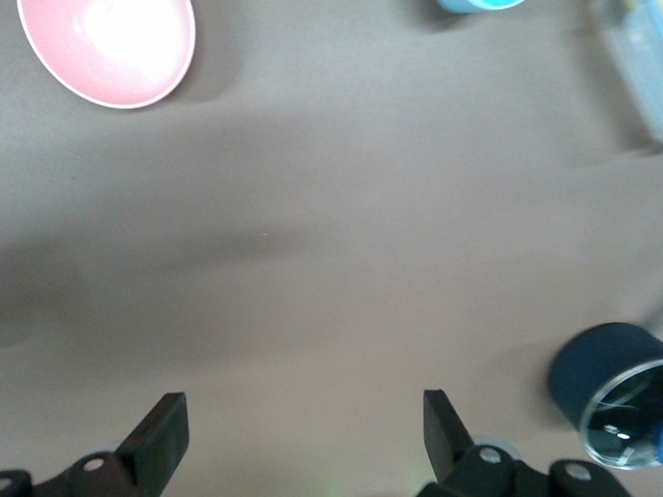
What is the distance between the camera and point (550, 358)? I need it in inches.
roughly 21.9 in

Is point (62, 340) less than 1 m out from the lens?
yes

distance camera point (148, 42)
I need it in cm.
roughly 37.1 cm

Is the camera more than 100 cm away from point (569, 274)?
no

